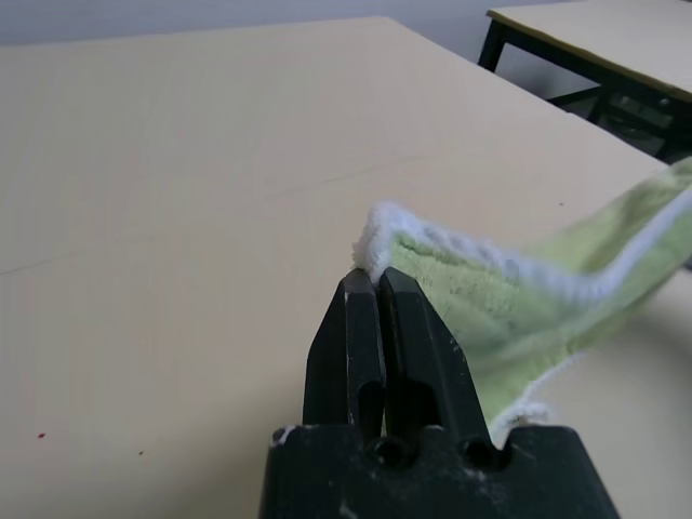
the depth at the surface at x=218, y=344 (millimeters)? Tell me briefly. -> The distance from the camera to the surface at x=218, y=344 is 362 millimeters.
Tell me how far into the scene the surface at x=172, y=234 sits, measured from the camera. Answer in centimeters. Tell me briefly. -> The camera is separated from the surface at x=172, y=234 by 45.2 centimeters.
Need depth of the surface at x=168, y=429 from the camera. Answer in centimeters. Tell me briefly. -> Measured from the camera, the surface at x=168, y=429 is 30.7 centimeters away.
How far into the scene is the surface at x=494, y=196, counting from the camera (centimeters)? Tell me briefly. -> The camera sees the surface at x=494, y=196 at a depth of 56.4 centimeters.
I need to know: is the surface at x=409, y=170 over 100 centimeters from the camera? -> No.
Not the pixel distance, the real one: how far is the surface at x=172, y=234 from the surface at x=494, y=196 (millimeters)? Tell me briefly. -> The estimated distance from the surface at x=494, y=196 to the surface at x=172, y=234 is 401 millimeters.
